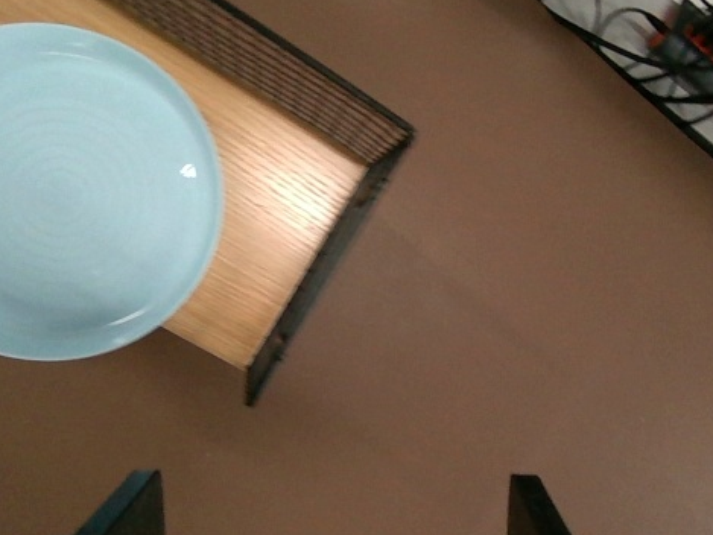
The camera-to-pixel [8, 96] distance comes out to 33.3 centimeters.
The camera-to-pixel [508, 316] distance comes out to 56.3 centimeters.
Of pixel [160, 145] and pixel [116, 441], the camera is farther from pixel [116, 441].
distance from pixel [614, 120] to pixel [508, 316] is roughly 22.4 centimeters
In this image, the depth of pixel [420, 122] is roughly 54.5 centimeters.
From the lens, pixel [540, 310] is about 56.9 centimeters away.
